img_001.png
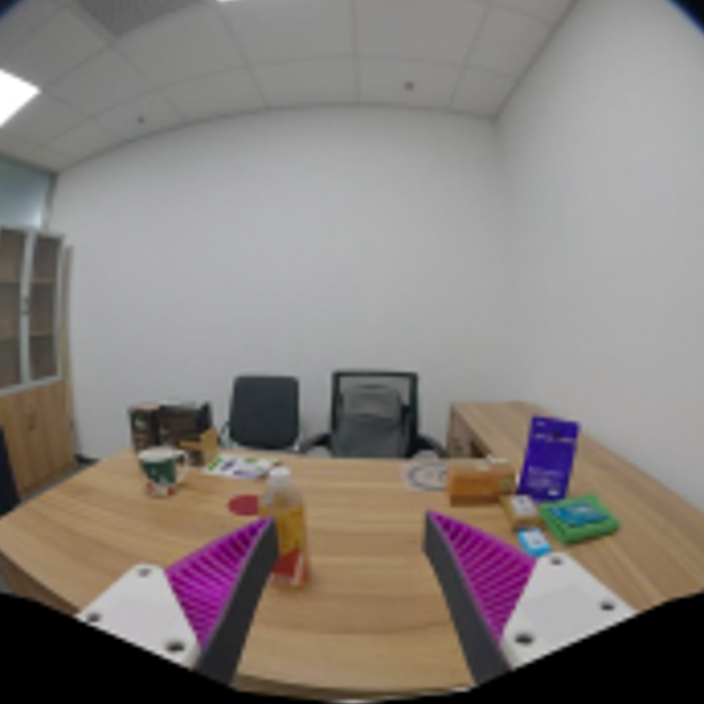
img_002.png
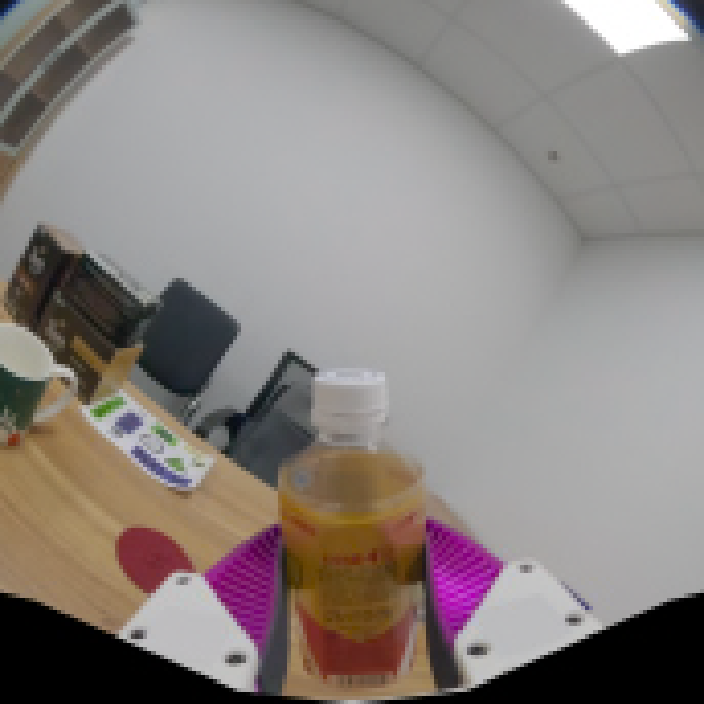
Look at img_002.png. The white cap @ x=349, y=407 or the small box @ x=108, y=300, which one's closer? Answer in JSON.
{"answer": "white cap"}

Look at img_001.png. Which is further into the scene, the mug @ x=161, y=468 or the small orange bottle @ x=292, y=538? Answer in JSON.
{"answer": "mug"}

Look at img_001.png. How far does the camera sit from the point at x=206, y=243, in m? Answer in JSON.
{"answer_m": 2.04}

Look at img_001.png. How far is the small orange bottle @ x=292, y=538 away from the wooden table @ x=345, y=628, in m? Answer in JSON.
{"answer_m": 0.14}

